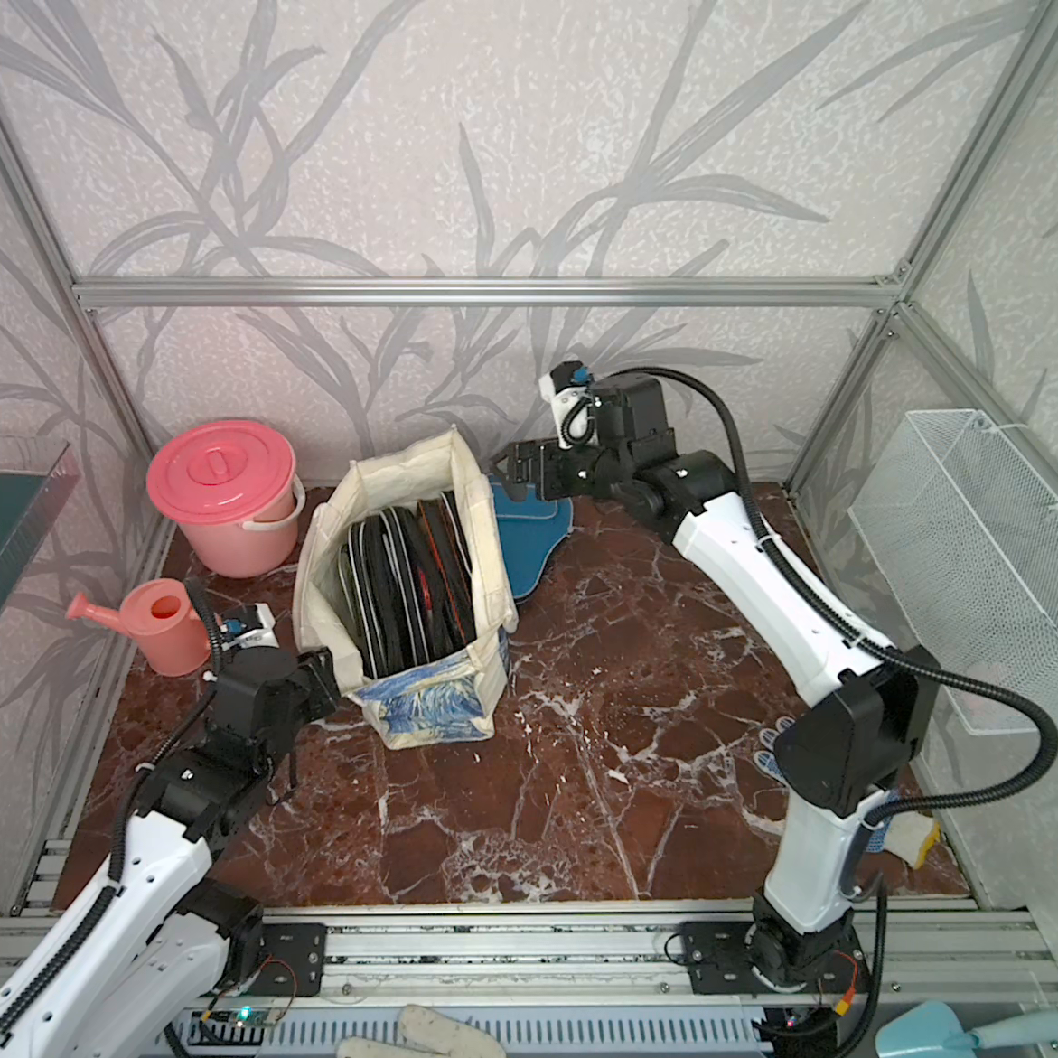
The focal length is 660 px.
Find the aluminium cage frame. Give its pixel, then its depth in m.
(152, 500), 0.964 m
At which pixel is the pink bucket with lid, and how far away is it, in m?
(235, 491), 0.974 m
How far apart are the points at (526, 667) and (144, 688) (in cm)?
56.2
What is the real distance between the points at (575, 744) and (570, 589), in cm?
26.4
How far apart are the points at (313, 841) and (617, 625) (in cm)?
54.1
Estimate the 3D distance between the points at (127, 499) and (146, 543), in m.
0.102
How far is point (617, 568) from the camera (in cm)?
111.3
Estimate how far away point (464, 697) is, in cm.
84.6
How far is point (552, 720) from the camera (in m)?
0.938
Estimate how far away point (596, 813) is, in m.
0.860
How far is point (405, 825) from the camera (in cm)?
85.1
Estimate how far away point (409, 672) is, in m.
0.737
